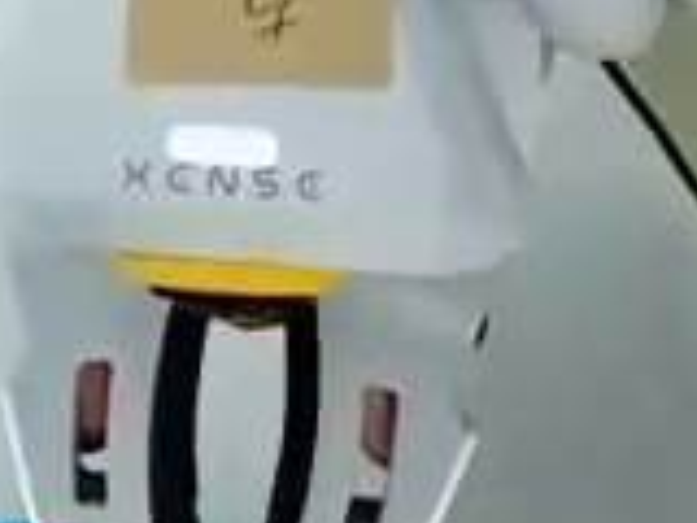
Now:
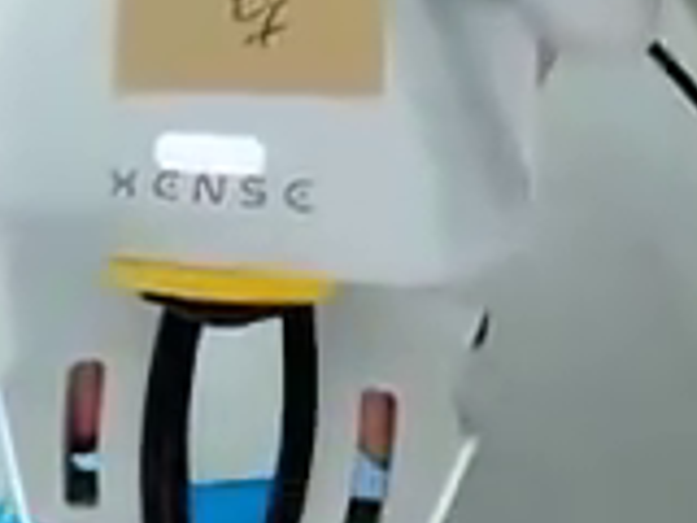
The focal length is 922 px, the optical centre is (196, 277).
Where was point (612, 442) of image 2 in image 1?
[496, 464]
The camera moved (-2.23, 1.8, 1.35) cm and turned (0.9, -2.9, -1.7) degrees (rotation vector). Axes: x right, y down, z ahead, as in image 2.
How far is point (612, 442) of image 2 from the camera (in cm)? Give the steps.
Same point in image 1: (496, 464)
Lens distortion: too large to triangulate
Depth by eye ≈ 29.0 cm
